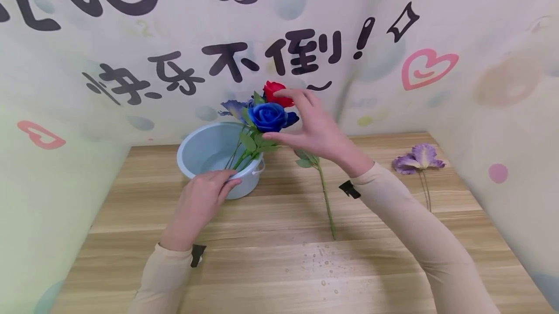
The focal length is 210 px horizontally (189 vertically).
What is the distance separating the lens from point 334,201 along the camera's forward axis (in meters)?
0.556

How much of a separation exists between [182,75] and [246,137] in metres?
0.211

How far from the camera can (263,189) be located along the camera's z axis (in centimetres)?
58.4

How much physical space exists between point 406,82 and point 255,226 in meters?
0.562

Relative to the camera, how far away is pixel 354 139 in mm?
693

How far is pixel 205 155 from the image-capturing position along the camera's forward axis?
21.58 inches

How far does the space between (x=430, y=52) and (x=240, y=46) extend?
42.7 cm

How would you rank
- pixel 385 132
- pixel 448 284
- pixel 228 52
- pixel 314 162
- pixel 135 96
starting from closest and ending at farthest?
pixel 448 284
pixel 228 52
pixel 135 96
pixel 314 162
pixel 385 132

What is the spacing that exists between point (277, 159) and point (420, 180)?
0.420 meters

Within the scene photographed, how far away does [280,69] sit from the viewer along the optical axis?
467mm

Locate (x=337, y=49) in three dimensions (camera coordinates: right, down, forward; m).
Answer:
(0.117, -0.244, 0.429)

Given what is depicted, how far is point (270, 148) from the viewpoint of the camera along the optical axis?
17.40 inches

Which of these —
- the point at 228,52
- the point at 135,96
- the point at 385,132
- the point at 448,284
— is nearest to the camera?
the point at 448,284

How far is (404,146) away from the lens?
0.665 m

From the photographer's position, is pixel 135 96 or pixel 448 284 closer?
pixel 448 284

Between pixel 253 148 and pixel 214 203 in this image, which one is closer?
pixel 214 203

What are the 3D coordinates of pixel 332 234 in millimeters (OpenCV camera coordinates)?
(128, 209, 509)

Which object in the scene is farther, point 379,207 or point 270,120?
point 270,120

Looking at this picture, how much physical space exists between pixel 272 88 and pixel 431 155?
512 millimetres

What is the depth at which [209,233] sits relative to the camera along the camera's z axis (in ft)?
1.660

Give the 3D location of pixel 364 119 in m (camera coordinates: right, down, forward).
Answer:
(0.260, -0.129, 0.645)

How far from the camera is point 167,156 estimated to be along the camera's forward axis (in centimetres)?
65.9

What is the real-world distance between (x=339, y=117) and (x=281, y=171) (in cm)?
25.0
